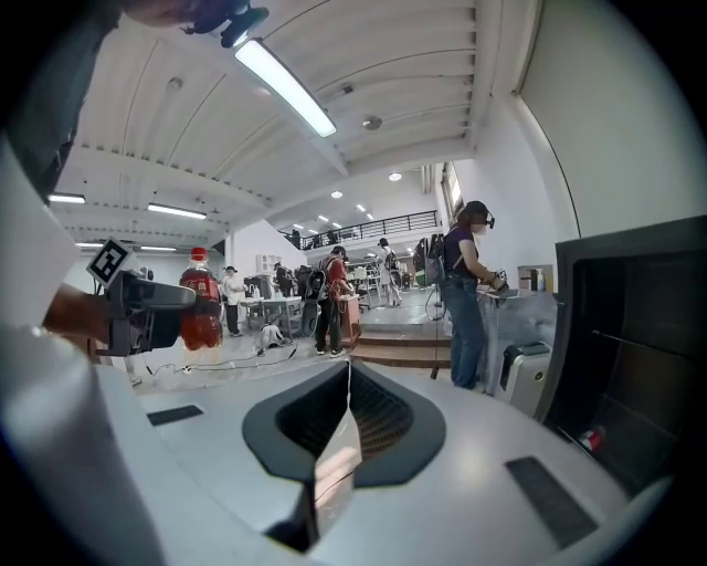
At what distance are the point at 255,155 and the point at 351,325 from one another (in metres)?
2.780

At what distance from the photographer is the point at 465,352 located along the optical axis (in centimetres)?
108.6

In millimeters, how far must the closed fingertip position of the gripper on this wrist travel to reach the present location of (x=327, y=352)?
2396

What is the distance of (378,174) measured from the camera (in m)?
2.344

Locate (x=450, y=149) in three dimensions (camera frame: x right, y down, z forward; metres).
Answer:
(1.373, -1.819, 1.790)

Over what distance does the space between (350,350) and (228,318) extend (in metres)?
2.887

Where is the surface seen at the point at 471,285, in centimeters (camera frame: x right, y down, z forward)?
(84.3, 4.5, 103.8)

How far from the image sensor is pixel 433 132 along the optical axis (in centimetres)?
166.3

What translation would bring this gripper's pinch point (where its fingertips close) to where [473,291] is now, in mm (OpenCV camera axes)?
(879, 32, 940)

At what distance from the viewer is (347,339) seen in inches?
90.18

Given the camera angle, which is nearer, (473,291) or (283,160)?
(473,291)

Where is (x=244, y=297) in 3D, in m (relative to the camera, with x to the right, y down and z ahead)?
(-2.530, 0.435, 3.526)

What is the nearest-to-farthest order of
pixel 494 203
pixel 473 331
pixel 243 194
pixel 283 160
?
pixel 473 331, pixel 494 203, pixel 283 160, pixel 243 194

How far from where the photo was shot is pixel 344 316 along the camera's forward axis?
7.453ft

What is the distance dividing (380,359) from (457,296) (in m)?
1.162

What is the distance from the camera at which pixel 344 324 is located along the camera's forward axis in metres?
2.286

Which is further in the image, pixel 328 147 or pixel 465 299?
pixel 328 147

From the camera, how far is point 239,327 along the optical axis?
11.198 ft

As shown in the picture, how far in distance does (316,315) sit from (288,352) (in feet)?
2.893

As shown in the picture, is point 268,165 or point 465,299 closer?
point 465,299

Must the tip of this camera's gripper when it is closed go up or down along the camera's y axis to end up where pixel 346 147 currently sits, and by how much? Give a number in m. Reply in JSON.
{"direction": "up", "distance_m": 1.907}

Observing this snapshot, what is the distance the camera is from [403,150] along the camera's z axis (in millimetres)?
2028

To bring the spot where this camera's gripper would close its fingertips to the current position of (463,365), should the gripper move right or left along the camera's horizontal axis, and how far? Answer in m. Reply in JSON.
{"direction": "right", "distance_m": 0.890}

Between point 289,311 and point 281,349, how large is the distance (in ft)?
2.319

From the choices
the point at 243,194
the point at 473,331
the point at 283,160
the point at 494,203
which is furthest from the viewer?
the point at 243,194

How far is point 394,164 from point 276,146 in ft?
5.470

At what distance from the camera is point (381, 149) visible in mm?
2086
